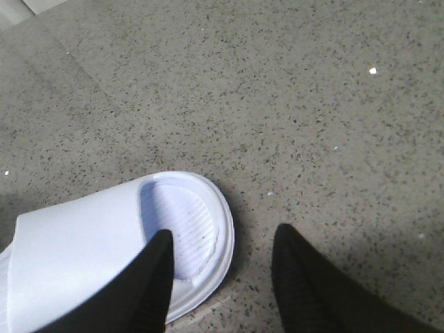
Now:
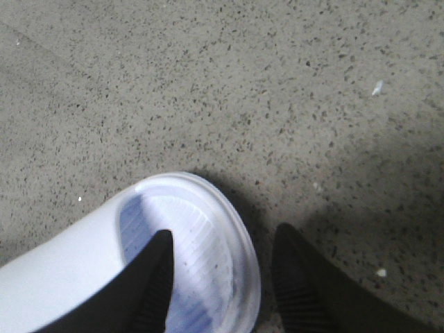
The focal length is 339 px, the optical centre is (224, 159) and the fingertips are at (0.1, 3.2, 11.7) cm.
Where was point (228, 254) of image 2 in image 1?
[215, 229]
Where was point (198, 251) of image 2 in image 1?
[191, 227]
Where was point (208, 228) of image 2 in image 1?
[203, 211]
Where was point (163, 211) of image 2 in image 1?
[170, 196]
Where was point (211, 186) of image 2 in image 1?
[211, 184]
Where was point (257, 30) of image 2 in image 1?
[265, 91]
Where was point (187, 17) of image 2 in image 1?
[216, 70]
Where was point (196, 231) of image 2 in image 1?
[193, 213]
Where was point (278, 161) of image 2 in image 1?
[261, 180]
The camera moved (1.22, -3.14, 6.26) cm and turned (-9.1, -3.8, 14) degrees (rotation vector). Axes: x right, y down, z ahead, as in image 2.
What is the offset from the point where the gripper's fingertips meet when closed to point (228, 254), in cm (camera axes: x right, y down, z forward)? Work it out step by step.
Match in image 1: (215, 229)
Lens distortion: small
Without the rotation = (215, 229) rotated by (9.1, 3.8, -14) degrees = (248, 172)
Shift in y = 172 - 254 = -82 px
Pixels from centre = 172 - 159 = 13 px
Depth = (focal length * move down - pixels from centre * move ahead) / shift = (339 * (-3.14) - 13 * 6.26) / (-82) = (-1064.46 - 81.38) / (-82) = -1145.84 / (-82) = 14.0 cm
Right of the camera = (x - centre x) * depth / focal length = (228 - 224) * 14.0 / 339 = 0.2 cm
Down from the camera = (y - centre y) * depth / focal length = (254 - 159) * 14.0 / 339 = 3.9 cm
Offset = (right, down, depth) - fingertips = (0.2, 3.9, 14.0) - (0.1, 3.2, 11.7) = (0.1, 0.7, 2.3) cm
Between the fingers? no
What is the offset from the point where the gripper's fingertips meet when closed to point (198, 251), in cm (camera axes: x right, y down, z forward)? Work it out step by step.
Match in image 1: (191, 227)
Lens distortion: small
Without the rotation = (191, 227) rotated by (9.1, 3.8, -14) degrees = (224, 176)
Shift in y = 176 - 251 = -75 px
Pixels from centre = 176 - 159 = 17 px
Depth = (focal length * move down - pixels from centre * move ahead) / shift = (339 * (-3.14) - 17 * 6.26) / (-75) = (-1064.46 - 106.42) / (-75) = -1170.88 / (-75) = 15.6 cm
Right of the camera = (x - centre x) * depth / focal length = (198 - 224) * 15.6 / 339 = -1.2 cm
Down from the camera = (y - centre y) * depth / focal length = (251 - 159) * 15.6 / 339 = 4.2 cm
Offset = (right, down, depth) - fingertips = (-1.2, 4.2, 15.6) - (0.1, 3.2, 11.7) = (-1.3, 1.0, 3.9) cm
Between the fingers? no
